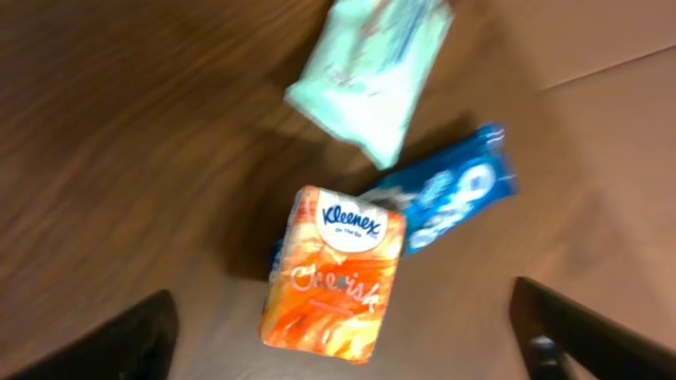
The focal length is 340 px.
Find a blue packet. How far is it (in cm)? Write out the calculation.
Pixel: (442, 189)
Opposite edges: (428, 157), (464, 218)
Size in the image = √((464 - 428)² + (218 - 157)²) = 71 px
Actual size ≈ 5.1 cm
Distance from the camera = focal length × actual size / size in the image = 340 × 5.1 / 71 = 24.4 cm
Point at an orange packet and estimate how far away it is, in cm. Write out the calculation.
Pixel: (334, 264)
Opposite edges: (313, 352), (352, 197)
Size in the image = √((352 - 313)² + (352 - 197)²) = 160 px
Actual size ≈ 6.8 cm
Distance from the camera = focal length × actual size / size in the image = 340 × 6.8 / 160 = 14.4 cm
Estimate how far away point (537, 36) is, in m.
0.290
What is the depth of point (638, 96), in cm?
27.5
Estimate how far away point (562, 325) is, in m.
0.071
